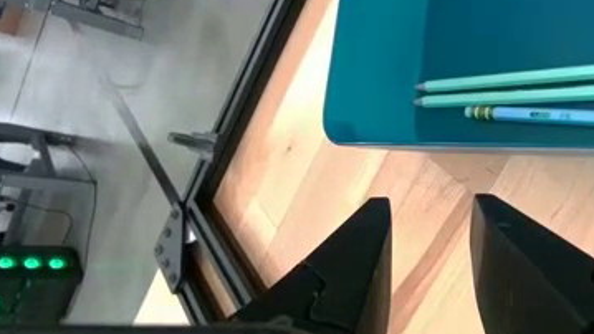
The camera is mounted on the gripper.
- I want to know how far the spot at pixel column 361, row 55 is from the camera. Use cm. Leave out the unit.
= 31.3
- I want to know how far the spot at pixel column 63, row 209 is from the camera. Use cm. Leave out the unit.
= 352.2
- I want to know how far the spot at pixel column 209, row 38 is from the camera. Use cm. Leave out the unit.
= 248.1
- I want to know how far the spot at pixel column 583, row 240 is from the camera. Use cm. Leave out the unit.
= 24.2
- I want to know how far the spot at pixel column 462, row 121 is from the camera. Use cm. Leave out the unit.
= 30.3
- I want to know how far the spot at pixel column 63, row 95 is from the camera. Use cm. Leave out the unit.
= 406.4
